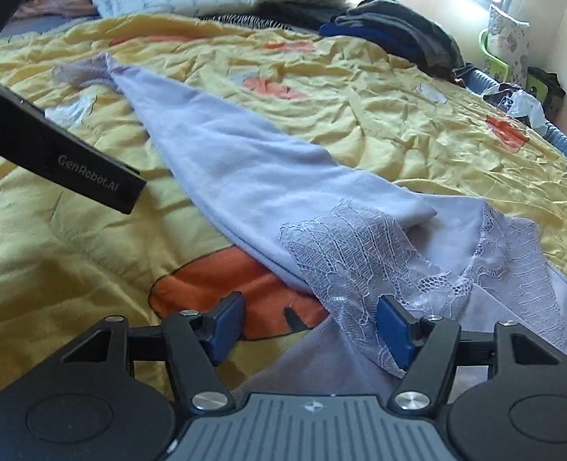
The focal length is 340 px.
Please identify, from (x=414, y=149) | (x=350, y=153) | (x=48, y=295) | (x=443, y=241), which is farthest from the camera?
(x=414, y=149)

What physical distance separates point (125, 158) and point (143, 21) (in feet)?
1.402

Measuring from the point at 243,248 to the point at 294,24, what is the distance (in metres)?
0.839

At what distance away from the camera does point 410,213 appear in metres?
0.212

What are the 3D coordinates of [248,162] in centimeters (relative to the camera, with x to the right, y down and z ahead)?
(-2.6, -4.9, 24.7)

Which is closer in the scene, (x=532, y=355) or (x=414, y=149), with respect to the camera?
(x=532, y=355)

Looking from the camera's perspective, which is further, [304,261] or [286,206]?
[286,206]

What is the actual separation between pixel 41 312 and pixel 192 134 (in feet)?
0.583

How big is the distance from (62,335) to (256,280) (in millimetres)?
101

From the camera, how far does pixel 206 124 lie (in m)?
0.277

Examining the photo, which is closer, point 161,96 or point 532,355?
point 532,355

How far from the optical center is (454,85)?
2.055 ft

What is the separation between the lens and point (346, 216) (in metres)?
0.199

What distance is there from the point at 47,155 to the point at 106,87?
9.33 inches

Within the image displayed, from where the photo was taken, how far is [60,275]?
0.491 ft

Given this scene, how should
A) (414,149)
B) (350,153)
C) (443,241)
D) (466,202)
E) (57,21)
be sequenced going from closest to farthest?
(443,241)
(466,202)
(350,153)
(414,149)
(57,21)

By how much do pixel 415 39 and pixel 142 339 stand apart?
2.339 feet

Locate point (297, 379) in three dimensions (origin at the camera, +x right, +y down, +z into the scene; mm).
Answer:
(5, 63, 136)

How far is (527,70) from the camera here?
1781 mm

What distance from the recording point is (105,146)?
230mm

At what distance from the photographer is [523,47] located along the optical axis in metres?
1.529

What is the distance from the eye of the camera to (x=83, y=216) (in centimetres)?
18.0

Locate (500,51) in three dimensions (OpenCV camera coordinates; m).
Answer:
(1.262, -1.059, 1.527)
